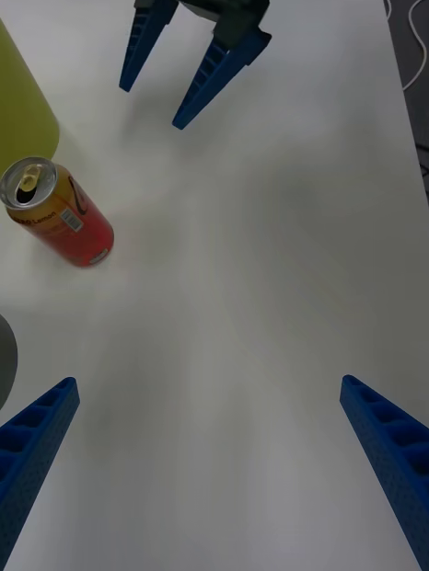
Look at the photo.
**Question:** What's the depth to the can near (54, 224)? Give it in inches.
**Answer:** Approximately 12.6 in

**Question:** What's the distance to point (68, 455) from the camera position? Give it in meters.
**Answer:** Approximately 0.345 m

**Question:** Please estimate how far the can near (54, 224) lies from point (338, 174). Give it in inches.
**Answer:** Approximately 11.8 in

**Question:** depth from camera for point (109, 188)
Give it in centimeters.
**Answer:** Approximately 44.0 cm

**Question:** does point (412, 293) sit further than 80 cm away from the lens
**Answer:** No

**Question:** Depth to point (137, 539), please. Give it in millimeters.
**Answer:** Approximately 316 mm

